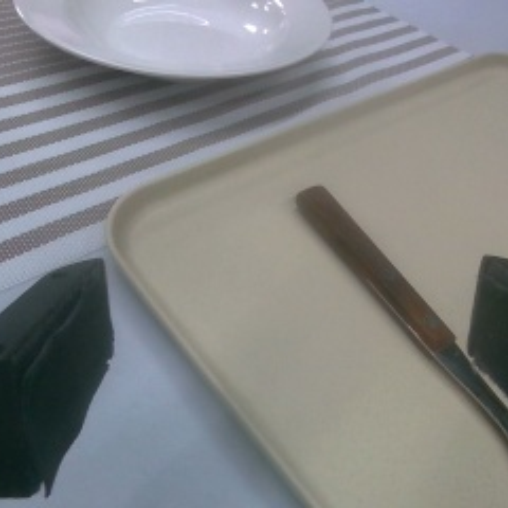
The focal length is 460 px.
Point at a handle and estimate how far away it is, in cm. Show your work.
Location: (331, 221)
Edges: (304, 191), (443, 345)
Apparent span = √((443 − 304)² + (345 − 191)²) = 207 px
Physical span ≈ 9.6 cm
Depth = focal length × physical span / apparent span = 460 × 9.6 / 207 = 21.3 cm
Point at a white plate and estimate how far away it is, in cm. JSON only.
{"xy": [178, 39], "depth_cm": 33.8}
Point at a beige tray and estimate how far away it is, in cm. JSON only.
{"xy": [490, 164], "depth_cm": 28.7}
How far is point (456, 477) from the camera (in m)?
0.158
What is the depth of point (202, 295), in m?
0.195
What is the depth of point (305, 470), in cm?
15.3
